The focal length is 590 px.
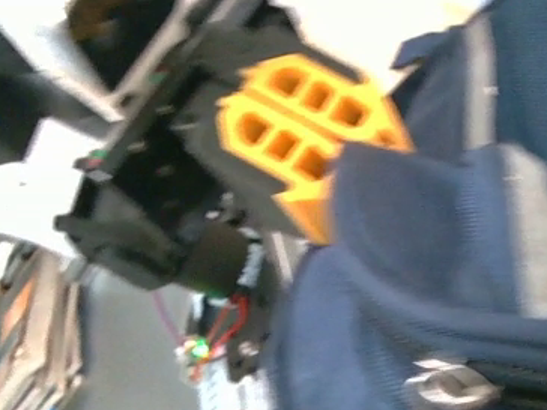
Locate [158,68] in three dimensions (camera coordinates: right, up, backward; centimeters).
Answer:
(-3.9, 4.7, -21.7)

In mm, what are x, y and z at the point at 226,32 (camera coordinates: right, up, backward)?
(-16, 60, -216)

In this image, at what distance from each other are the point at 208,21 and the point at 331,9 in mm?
406

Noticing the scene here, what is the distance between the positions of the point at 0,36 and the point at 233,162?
112 mm

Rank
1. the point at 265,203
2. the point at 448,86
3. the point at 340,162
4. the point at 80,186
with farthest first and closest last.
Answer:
the point at 80,186, the point at 448,86, the point at 265,203, the point at 340,162

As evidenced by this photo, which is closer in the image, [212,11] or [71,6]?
[71,6]

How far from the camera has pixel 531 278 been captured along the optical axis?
0.095 m

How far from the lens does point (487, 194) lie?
121 mm

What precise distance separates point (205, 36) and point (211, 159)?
4.9 centimetres

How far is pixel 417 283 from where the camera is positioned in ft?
0.353

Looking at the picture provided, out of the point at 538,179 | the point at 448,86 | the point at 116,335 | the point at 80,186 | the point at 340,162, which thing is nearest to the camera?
the point at 538,179

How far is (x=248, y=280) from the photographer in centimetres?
48.7

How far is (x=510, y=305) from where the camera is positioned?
93 mm

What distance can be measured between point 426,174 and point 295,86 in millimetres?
76

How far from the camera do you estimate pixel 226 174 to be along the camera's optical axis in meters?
0.201

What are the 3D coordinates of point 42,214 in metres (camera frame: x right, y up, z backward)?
(-0.160, -0.007, -0.437)

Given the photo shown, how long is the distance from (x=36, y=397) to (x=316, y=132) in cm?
66.6

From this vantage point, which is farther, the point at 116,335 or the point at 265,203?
the point at 116,335

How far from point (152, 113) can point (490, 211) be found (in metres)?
0.129

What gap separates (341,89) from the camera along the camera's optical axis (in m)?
0.199

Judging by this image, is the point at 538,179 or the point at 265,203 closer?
the point at 538,179

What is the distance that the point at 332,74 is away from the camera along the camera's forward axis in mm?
201

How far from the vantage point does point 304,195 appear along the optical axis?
0.187m
